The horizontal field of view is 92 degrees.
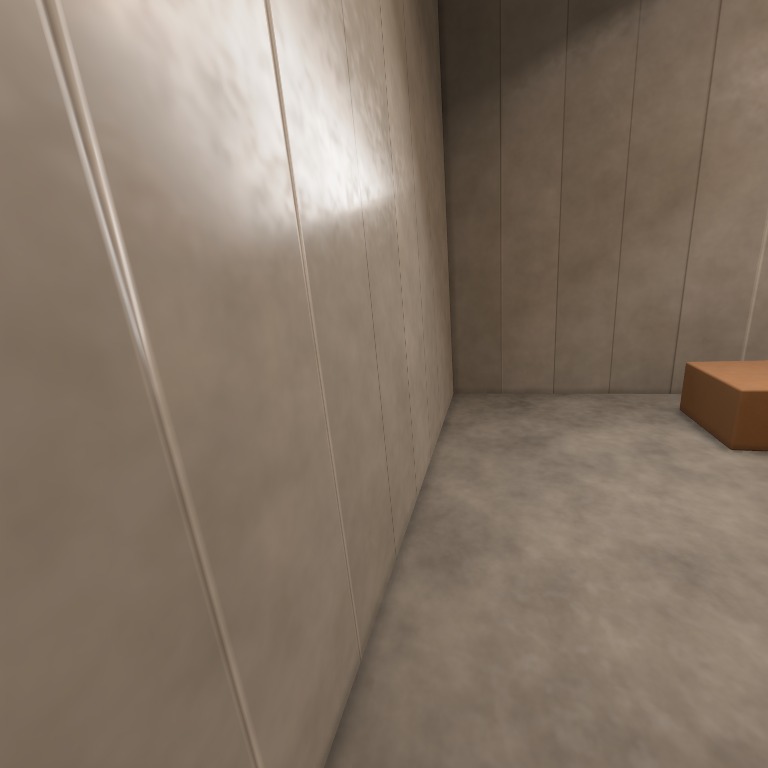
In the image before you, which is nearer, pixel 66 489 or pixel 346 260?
pixel 66 489

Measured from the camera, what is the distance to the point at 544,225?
200.8cm

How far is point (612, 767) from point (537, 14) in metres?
2.669

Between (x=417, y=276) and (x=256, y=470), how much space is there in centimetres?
107.2

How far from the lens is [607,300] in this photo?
2.027 m

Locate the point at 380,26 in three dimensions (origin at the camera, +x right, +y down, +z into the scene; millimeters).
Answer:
(-9, -905, 937)

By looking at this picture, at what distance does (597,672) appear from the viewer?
719 millimetres

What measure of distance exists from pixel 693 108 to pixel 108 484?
8.378ft

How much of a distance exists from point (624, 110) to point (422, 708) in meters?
2.455

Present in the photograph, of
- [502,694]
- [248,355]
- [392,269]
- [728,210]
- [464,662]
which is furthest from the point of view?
[728,210]

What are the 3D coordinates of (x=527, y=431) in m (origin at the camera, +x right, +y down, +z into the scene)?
(0.689, 0.228, 1.777)

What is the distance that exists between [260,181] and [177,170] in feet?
0.447

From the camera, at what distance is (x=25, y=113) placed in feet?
0.755

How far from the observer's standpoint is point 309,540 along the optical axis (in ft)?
1.879

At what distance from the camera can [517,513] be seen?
1199mm

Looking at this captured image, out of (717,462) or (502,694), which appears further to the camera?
(717,462)

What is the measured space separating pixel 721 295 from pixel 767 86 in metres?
0.892

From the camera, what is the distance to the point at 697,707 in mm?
649

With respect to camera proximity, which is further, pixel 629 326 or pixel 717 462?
pixel 629 326

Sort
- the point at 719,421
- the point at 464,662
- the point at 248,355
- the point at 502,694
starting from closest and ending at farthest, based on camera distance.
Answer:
the point at 248,355 < the point at 502,694 < the point at 464,662 < the point at 719,421

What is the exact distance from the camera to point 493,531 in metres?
1.128

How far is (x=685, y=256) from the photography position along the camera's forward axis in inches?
73.81

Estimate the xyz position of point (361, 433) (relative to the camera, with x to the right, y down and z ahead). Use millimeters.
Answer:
(-48, 106, 793)
